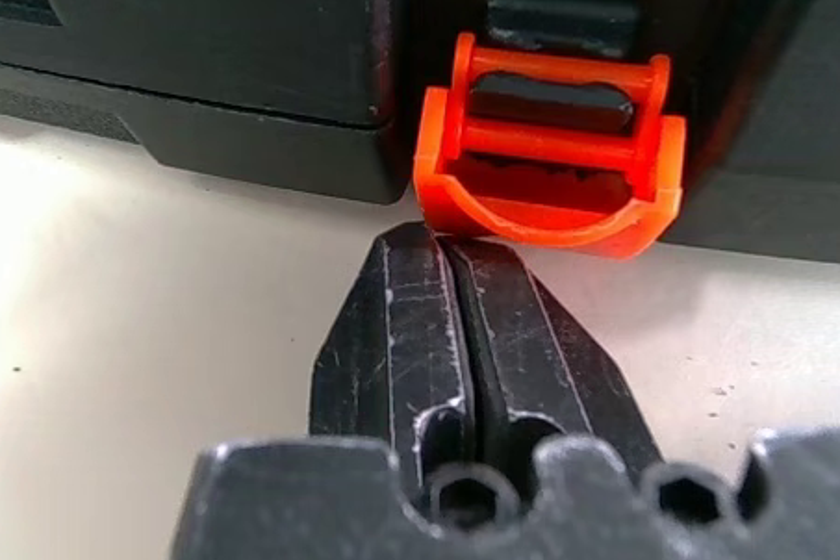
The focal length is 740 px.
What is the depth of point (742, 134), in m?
0.076
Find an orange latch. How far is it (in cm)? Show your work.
Location: (533, 182)
Edge pixels: (422, 131), (684, 162)
Apparent size = sqrt((684 - 422)^2 + (162 - 131)^2) = 264 px
Actual size ≈ 2.8 cm
Depth = focal length * actual size / apparent size = 740 * 2.8 / 264 = 7.8 cm
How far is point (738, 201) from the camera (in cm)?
8.7
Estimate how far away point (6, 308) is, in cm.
11.6
